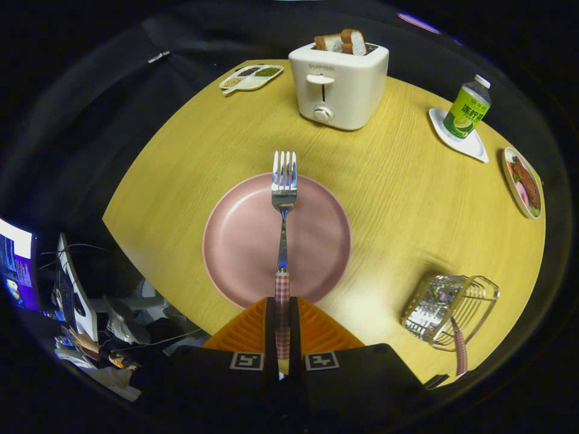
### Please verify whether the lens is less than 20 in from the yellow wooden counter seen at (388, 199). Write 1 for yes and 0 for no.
1

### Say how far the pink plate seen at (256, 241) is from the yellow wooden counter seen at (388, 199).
7.8 in

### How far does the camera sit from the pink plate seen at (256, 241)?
10.3 in

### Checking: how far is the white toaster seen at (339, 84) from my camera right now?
7.9 in

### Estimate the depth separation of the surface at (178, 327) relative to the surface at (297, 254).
23.4 in

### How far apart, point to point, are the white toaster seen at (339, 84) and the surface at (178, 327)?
52.7 in

